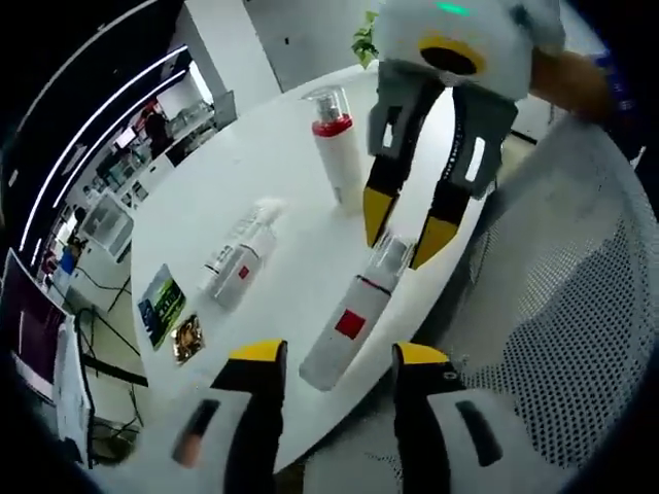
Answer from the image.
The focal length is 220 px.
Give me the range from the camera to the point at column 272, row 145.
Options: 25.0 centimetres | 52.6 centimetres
52.6 centimetres

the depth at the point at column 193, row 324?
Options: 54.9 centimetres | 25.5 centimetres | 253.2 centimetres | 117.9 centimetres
25.5 centimetres

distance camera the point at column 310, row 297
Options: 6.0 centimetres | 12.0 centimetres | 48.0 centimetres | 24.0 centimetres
24.0 centimetres

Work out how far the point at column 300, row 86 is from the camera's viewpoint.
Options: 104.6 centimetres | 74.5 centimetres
104.6 centimetres

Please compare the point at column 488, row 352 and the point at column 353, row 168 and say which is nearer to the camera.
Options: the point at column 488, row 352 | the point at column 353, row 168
the point at column 488, row 352

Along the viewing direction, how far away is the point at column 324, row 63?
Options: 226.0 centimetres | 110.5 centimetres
226.0 centimetres

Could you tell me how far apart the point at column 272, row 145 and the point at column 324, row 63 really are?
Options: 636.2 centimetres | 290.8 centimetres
290.8 centimetres

